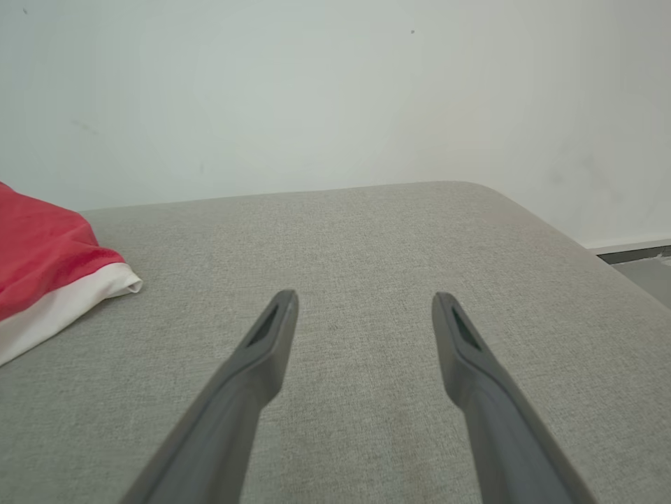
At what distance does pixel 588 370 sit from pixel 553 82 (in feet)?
2.030

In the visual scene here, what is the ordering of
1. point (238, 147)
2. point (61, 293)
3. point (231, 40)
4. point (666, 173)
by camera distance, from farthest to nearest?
point (666, 173) → point (238, 147) → point (231, 40) → point (61, 293)

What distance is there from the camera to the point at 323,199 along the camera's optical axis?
0.425 m

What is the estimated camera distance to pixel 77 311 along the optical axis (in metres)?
0.244

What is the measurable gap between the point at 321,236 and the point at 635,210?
900 millimetres

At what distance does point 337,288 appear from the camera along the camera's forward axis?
0.875ft

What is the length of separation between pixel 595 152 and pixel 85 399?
909 mm

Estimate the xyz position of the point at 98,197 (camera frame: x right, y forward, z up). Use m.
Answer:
(-0.395, 0.606, 0.092)

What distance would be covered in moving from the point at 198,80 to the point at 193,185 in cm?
16.8

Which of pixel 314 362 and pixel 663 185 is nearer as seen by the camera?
pixel 314 362

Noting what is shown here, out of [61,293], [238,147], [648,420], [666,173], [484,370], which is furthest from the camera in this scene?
[666,173]

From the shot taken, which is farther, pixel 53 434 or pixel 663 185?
pixel 663 185

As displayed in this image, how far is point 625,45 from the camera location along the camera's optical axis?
1.920ft

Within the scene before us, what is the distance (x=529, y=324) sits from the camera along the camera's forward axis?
9.05 inches

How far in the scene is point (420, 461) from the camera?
6.41 inches

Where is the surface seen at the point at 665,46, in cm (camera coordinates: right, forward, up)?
(64.9, 59.3, 40.6)

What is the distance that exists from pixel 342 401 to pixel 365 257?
5.37 inches

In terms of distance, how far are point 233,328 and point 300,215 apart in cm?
17.1

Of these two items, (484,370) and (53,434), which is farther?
(53,434)

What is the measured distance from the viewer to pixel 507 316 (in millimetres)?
237

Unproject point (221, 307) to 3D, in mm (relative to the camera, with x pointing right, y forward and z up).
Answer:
(-80, 252, -39)

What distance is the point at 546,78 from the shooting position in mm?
598

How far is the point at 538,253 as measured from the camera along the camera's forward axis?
30.9 centimetres
